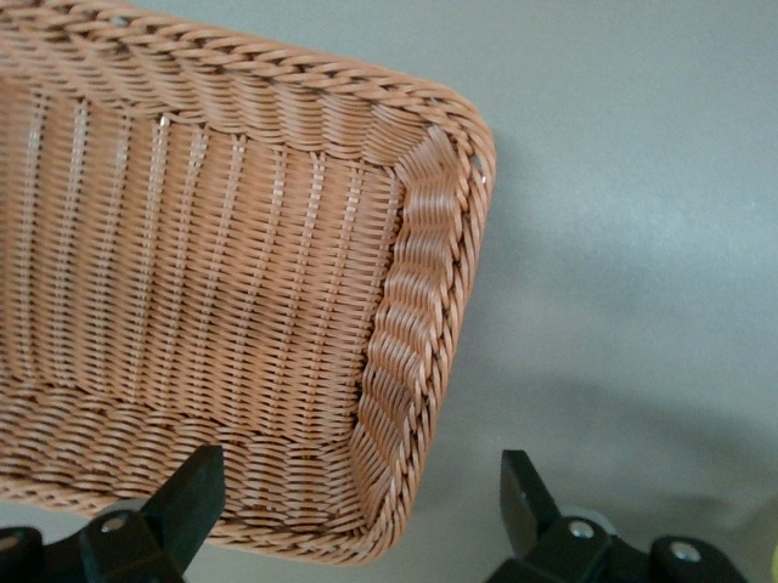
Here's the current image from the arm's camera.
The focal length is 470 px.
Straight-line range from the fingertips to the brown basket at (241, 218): 0.166 m.
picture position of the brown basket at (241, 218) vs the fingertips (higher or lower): Higher.
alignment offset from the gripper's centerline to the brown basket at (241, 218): Left by 0.076 m, up by 0.098 m.
